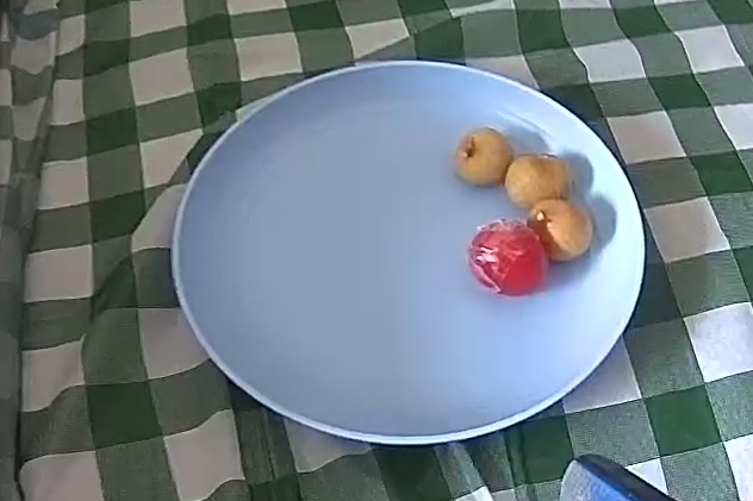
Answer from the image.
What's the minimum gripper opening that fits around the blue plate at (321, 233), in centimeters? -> 18.9
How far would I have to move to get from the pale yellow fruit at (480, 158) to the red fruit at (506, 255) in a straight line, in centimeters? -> 5.6
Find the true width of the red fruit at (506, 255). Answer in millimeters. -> 31
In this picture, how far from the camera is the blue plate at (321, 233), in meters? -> 0.378
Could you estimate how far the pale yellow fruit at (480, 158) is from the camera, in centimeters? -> 37.4
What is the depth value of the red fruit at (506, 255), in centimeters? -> 33.5
